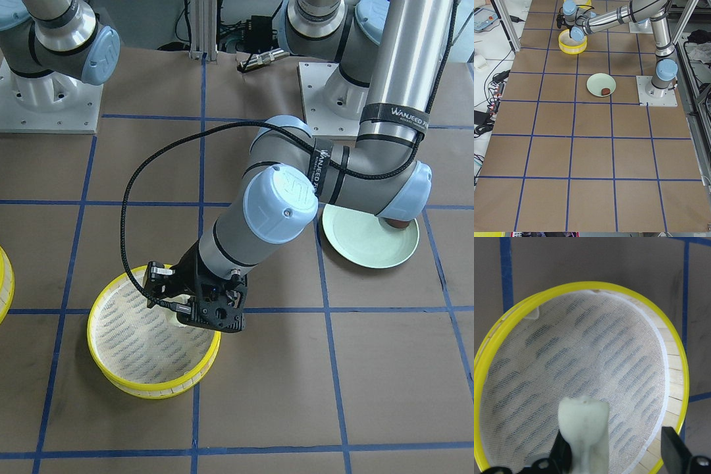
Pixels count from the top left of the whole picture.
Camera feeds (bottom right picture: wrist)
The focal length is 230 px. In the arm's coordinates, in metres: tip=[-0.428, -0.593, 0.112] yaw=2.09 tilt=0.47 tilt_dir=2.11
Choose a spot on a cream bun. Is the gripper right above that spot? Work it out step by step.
Cream bun: pixel (584, 429)
Going straight down, the gripper lands at: (564, 399)
Error right in the picture: about -0.028 m (as if seen from straight overhead; perspective puts the point's pixel right of the landing spot)
Error up in the picture: about 0.017 m (as if seen from straight overhead; perspective puts the point's pixel below the landing spot)
Picture right, in the arm's axes = (cos(yaw), sin(yaw)) = (cos(2.09), sin(2.09)) = (-0.496, 0.868)
Picture up, in the arm's axes = (-sin(yaw), cos(yaw)) = (-0.868, -0.496)
Move = error right * picture right + error up * picture up = -0.028 * (-0.496, 0.868) + 0.017 * (-0.868, -0.496) = (-0.001, -0.033) m
Goal = tip + move = (-0.428, -0.593) + (-0.001, -0.033) = (-0.429, -0.626) m
Length of the move = sqrt((-0.001)^2 + (-0.033)^2) = 0.033 m
Lined up (within 0.02 m)? 0.033 >= 0.02, so no
